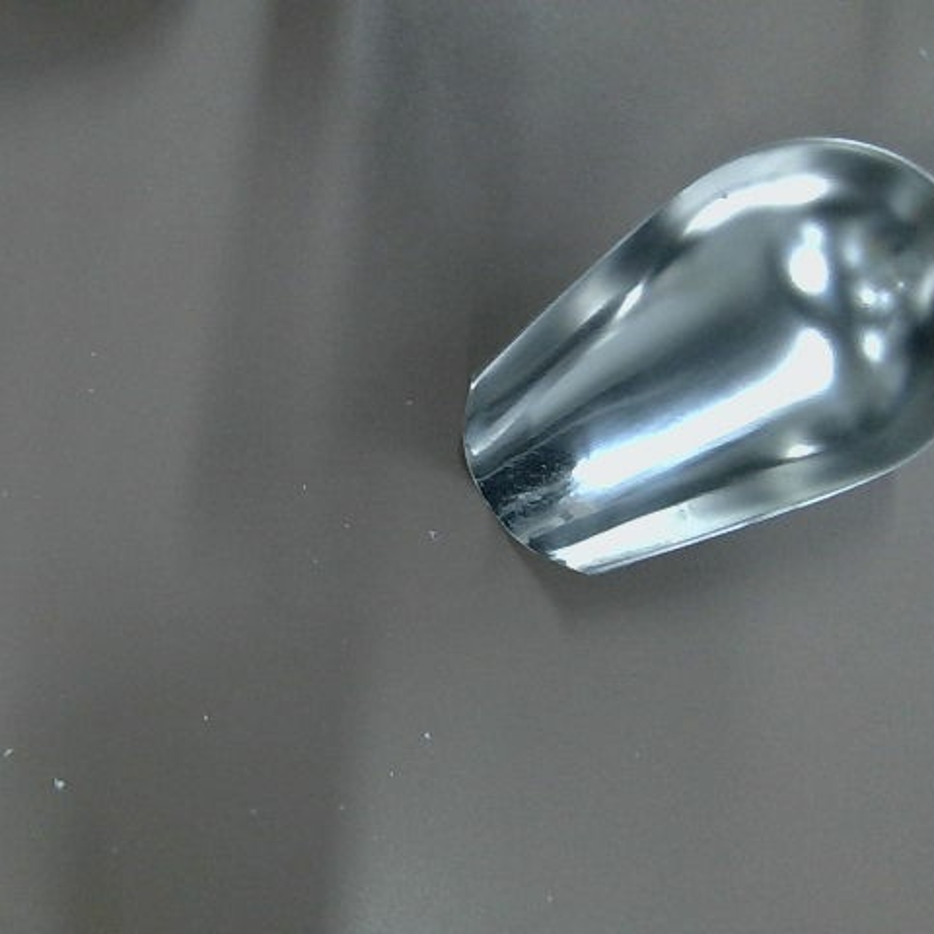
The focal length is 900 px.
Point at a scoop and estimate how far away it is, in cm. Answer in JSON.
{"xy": [757, 355], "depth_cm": 26.8}
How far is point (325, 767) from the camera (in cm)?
28.6
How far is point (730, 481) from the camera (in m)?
0.272
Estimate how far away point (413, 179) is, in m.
0.299
